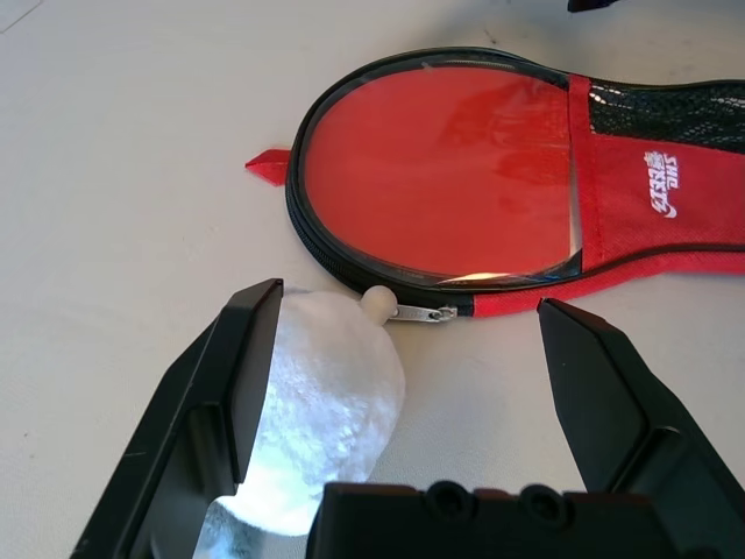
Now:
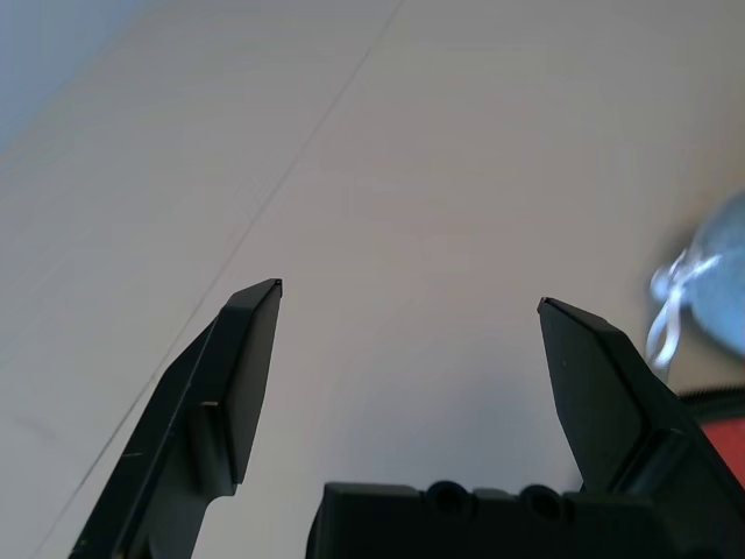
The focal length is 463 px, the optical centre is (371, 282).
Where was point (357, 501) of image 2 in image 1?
on the gripper
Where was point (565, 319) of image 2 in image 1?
on the gripper
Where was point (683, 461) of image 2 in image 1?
on the gripper
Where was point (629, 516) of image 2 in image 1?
on the gripper
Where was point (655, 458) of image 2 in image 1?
on the gripper
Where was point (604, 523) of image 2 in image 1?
on the gripper
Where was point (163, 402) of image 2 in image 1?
on the gripper
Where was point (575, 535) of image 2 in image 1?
on the gripper
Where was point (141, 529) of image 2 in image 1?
on the gripper
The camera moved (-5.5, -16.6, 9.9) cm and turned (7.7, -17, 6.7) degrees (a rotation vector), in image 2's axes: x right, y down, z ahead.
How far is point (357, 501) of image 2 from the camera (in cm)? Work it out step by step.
In image 1: it moves with the camera, so can't triangulate
Depth ≈ 5.9 cm
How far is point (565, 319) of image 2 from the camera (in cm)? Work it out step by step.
In image 1: it moves with the camera, so can't triangulate
Depth ≈ 11.2 cm
